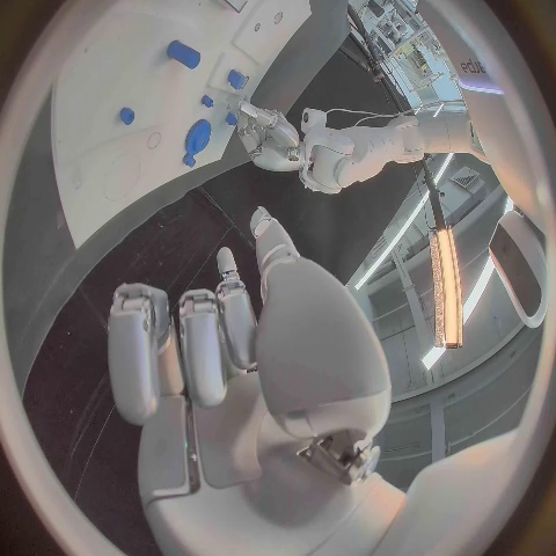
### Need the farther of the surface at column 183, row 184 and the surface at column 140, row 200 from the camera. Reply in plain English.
The surface at column 183, row 184 is the more distant one.

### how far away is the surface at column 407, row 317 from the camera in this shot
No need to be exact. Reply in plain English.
That's 205 centimetres.

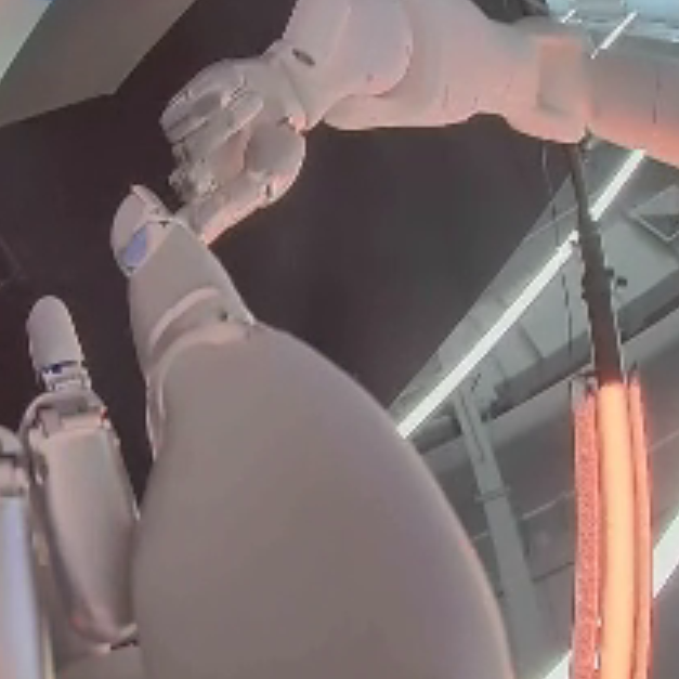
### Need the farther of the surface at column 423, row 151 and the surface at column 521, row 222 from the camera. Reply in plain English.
The surface at column 521, row 222 is the more distant one.

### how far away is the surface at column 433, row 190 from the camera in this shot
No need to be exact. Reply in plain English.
That's 131 centimetres.

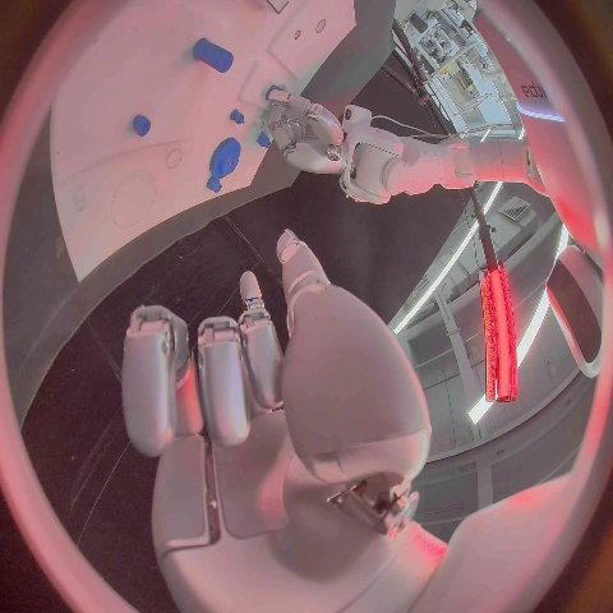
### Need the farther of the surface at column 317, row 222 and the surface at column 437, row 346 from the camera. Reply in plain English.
The surface at column 437, row 346 is the more distant one.

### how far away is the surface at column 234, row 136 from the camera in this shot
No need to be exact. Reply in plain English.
That's 21 centimetres.

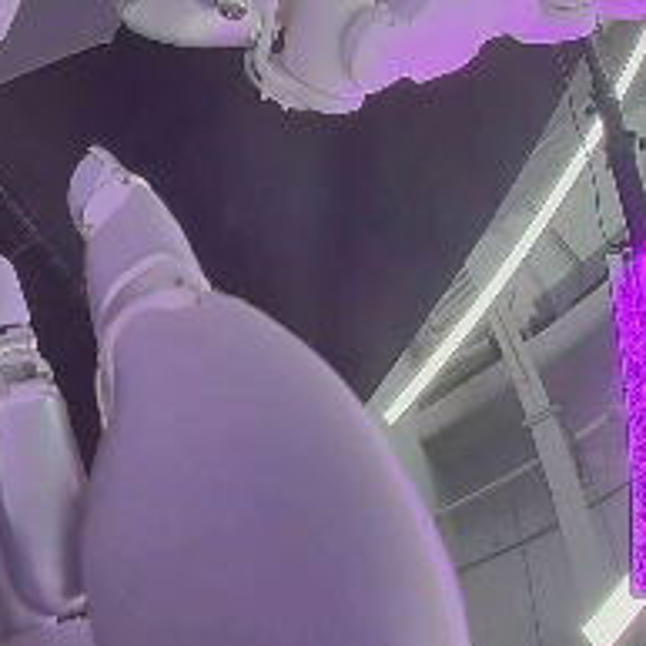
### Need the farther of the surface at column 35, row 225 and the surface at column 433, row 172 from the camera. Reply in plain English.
The surface at column 433, row 172 is the more distant one.

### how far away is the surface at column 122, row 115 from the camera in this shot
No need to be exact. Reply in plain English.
That's 86 centimetres.

